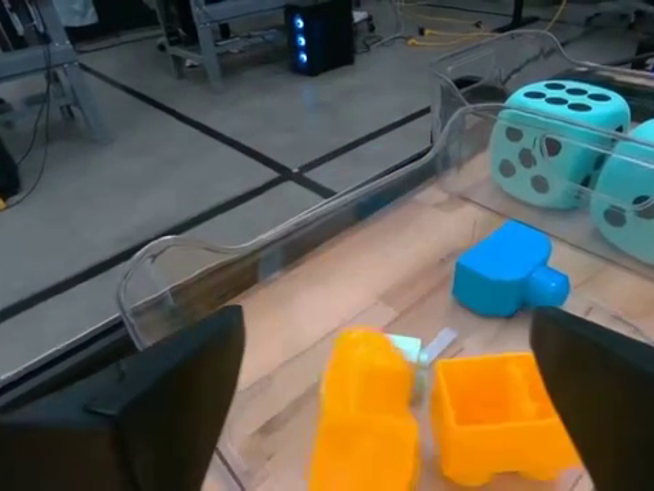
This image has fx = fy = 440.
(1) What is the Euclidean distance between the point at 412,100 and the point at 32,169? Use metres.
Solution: 2.353
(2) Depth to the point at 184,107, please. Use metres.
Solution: 3.213
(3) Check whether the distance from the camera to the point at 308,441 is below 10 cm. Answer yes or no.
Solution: no
